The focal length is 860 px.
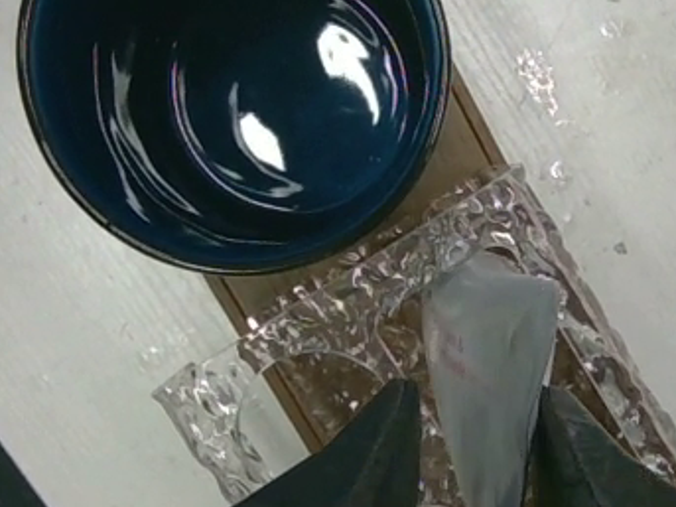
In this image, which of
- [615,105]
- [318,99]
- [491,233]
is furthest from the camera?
[615,105]

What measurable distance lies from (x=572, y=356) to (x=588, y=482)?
9.9 centimetres

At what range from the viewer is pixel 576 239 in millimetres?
295

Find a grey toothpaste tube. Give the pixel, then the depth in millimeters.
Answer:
[483,354], 142 millimeters

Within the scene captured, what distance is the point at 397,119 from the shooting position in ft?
0.84

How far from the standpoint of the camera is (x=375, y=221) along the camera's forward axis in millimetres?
186

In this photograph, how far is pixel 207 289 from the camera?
307mm

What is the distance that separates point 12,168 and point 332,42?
0.12 m

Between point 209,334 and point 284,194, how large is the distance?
0.232 feet

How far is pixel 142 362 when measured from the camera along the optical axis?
0.31 metres

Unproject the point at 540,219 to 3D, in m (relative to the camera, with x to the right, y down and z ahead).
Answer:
(0.047, -0.008, 0.192)

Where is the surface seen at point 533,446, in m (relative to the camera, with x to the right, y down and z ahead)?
(0.030, 0.029, 0.126)

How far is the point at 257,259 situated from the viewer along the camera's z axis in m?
0.19

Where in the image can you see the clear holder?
(330, 326)

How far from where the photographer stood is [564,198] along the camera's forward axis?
29.4 cm

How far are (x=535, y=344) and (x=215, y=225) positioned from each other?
101 mm

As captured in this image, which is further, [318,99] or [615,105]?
[615,105]

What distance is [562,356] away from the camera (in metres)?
0.19

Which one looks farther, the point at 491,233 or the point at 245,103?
the point at 245,103
